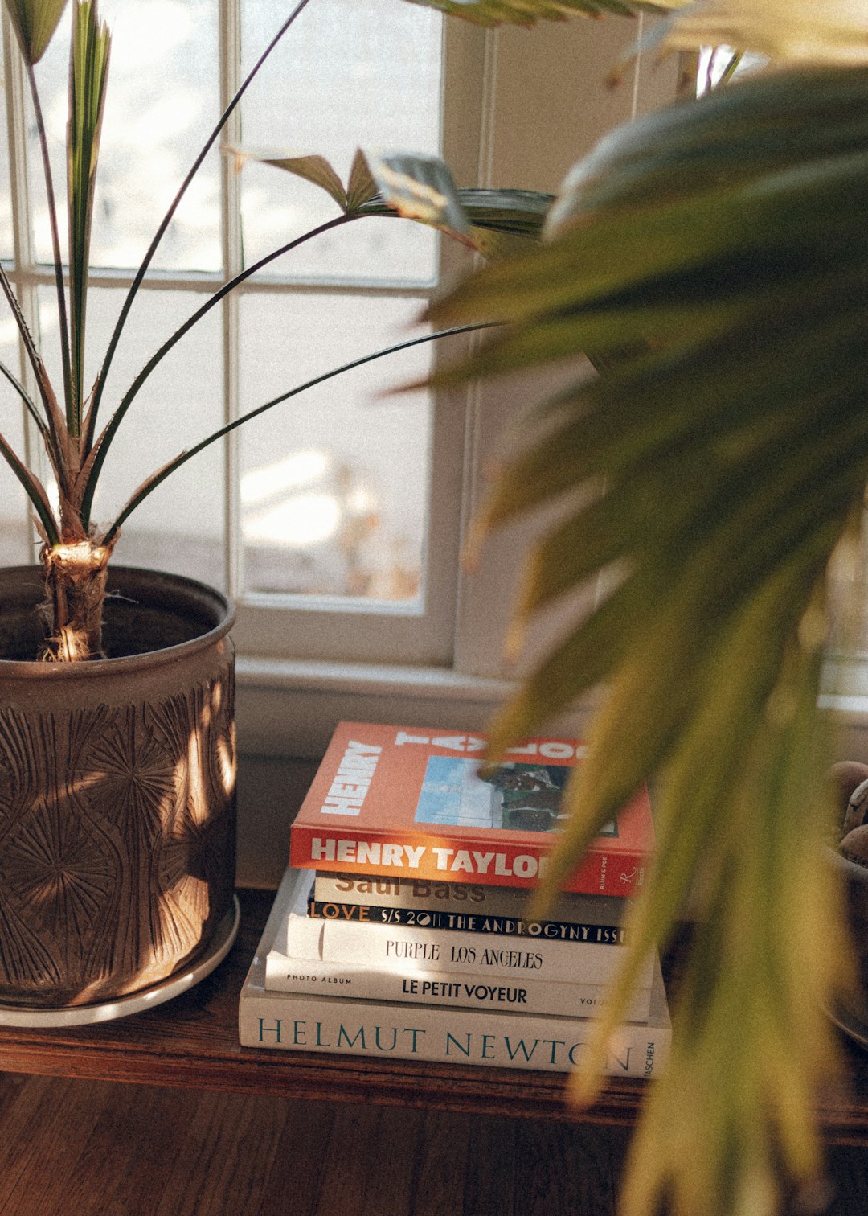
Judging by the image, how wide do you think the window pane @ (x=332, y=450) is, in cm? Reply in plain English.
The width across the window pane @ (x=332, y=450) works out to 18.0cm.

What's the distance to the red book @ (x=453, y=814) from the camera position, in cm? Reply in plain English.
From where the picture was taken, the red book @ (x=453, y=814) is about 132.2cm away.

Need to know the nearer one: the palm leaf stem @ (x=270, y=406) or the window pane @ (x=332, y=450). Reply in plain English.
Of the palm leaf stem @ (x=270, y=406) and the window pane @ (x=332, y=450), the shallower in depth is the palm leaf stem.

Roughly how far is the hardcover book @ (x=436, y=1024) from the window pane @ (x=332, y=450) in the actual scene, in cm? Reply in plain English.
From the hardcover book @ (x=436, y=1024) to the window pane @ (x=332, y=450) it is 56.5cm.

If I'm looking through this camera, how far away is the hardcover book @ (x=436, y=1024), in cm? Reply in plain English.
The camera sees the hardcover book @ (x=436, y=1024) at a depth of 127.9cm.

